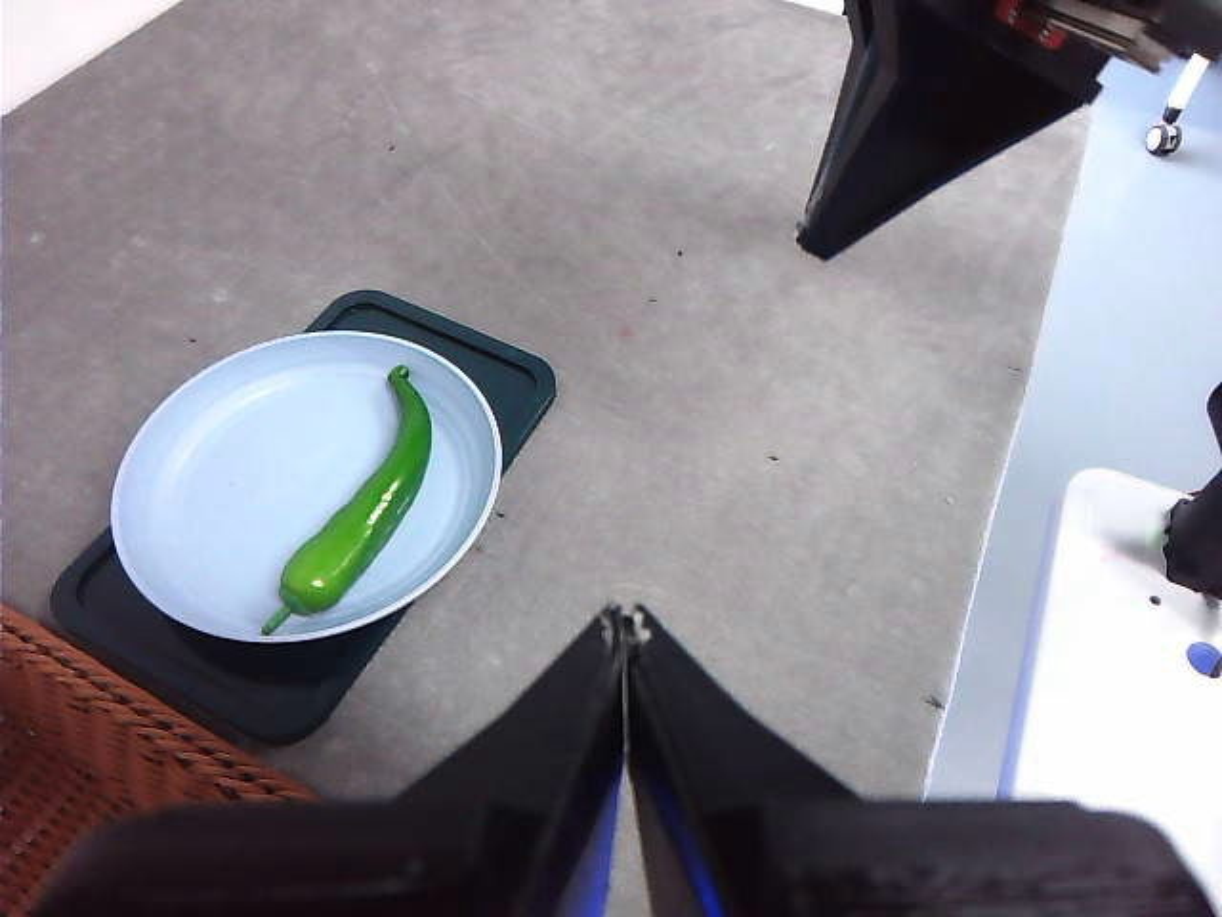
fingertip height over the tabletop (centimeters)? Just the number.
29.9
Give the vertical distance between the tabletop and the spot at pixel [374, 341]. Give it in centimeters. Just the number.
2.2
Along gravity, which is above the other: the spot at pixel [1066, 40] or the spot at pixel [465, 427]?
spot at pixel [1066, 40]
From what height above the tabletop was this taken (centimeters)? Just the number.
42.3
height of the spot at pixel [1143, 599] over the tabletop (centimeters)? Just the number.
0.0
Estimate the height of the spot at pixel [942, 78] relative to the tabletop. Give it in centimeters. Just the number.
31.5
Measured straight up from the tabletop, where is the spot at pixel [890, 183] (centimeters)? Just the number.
29.1
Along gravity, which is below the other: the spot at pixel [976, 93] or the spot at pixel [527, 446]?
spot at pixel [527, 446]
